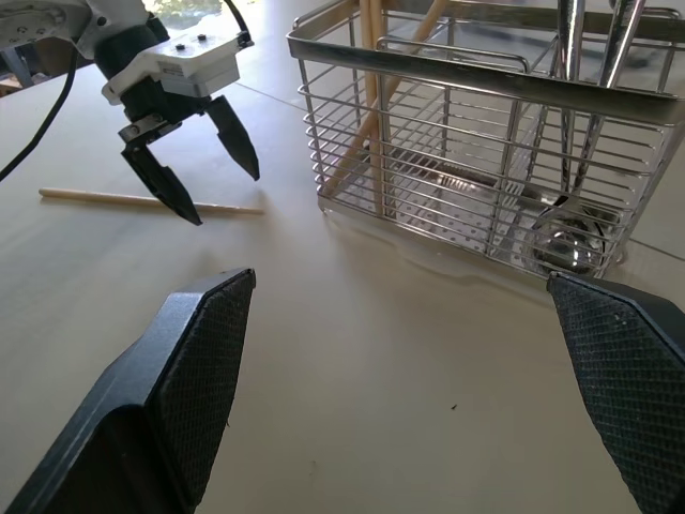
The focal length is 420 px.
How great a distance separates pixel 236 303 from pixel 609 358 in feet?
0.24

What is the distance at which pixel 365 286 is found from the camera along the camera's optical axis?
11.55 inches

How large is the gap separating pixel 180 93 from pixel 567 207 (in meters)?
0.26

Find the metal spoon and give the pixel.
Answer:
(563, 243)

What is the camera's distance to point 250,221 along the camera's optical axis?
35.6 cm

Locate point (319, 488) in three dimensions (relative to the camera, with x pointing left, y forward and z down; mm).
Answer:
(9, 200, 111)

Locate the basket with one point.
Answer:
[427, 127]

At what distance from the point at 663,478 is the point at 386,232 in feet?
0.89

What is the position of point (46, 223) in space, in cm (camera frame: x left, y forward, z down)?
(26.8, 38.3, -3.1)

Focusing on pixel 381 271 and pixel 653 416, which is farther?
pixel 381 271

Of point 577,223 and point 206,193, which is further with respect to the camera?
point 206,193

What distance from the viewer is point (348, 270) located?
12.06 inches

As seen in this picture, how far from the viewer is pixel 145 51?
0.28 m

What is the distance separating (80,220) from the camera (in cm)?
38.1

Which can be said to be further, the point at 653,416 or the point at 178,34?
the point at 178,34

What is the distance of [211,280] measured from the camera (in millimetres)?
90

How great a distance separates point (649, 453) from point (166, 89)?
1.031 feet

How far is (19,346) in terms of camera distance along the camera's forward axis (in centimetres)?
28.7

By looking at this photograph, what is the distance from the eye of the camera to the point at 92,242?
35.7 cm
